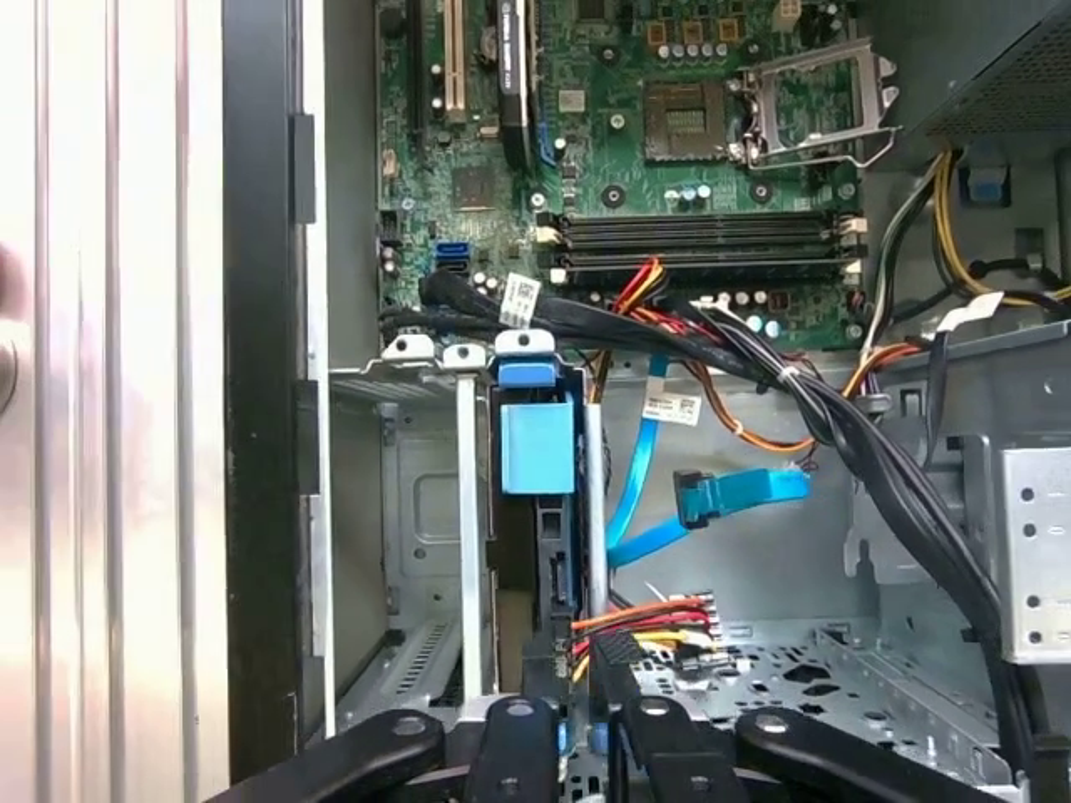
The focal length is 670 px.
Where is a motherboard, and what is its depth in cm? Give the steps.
Pixel: (571, 141)
Edge pixels: (380, 174), (857, 174)
Size in the image = 857 - 380 = 477 px
True size ≈ 24.3 cm
Distance from the camera = focal length × true size / size in the image = 670 × 24.3 / 477 = 34.1 cm
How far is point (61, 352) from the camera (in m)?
0.361
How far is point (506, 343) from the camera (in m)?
0.194
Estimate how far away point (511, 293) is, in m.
0.262
